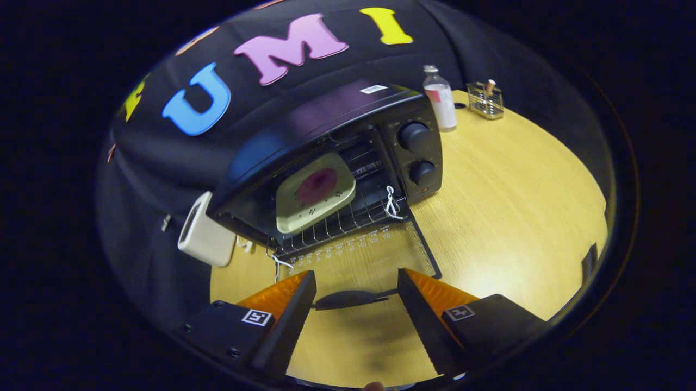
Input: What is the direct line distance between the pale square plate at [315, 193] and the spot at [345, 267]?
(A) 18.5 inches
(B) 5.9 inches
(C) 3.3 inches
(D) 10.5 inches
Output: B
Input: nearer the camera? the spot at [345, 267] or the spot at [395, 153]
(A) the spot at [345, 267]
(B) the spot at [395, 153]
Output: B
Input: Could you figure out which of the spot at [247, 170] and the spot at [275, 260] is farther away?
(A) the spot at [275, 260]
(B) the spot at [247, 170]
Output: A
Input: How far do you reckon the spot at [395, 153] is from the spot at [275, 260]?
(A) 22.7 inches
(B) 11.4 inches
(C) 16.1 inches
(D) 8.1 inches
Output: B
Input: Please tell me whether the spot at [235, 228] or the spot at [468, 263] is farther from the camera.
(A) the spot at [235, 228]
(B) the spot at [468, 263]
Output: A
Input: Depth to the pale square plate at [315, 193], please.
(A) 11.3 inches
(B) 24.6 inches
Output: A
Input: How far does the camera sit from the spot at [252, 130]?
(A) 50.0 inches
(B) 23.2 inches
Output: B
